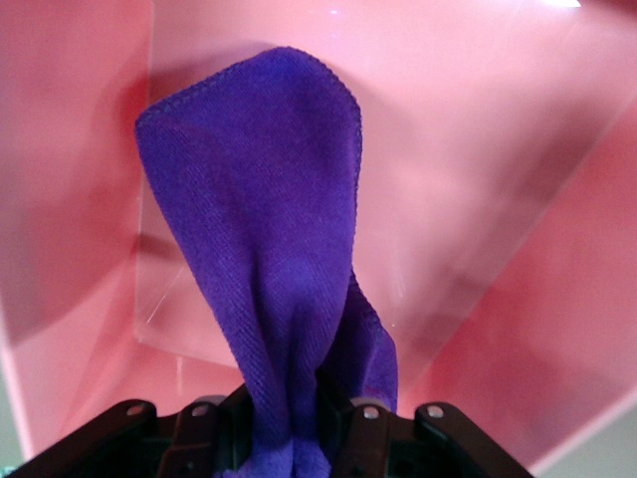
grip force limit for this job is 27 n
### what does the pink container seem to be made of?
smooth, shiny plastic

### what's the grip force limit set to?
the grip force limit is 27 n.

### What's the depth of the cloth at (264, 229) in this frame? (in cm) Format: JSON
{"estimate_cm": 12.7}

### Give the depth of the point at (571, 130) relative to the camera. (in cm) Format: JSON
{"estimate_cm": 17.8}

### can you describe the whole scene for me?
a black two-fingered gripper is pinching a purple-blue cloth with stitched edges. it's held over a shiny pink bin that looks otherwise empty. a bit of pale surface shows outside the bin at the bottom corners.

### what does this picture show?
a robot-style gripper holding a purple-blue cloth over a pink bin.

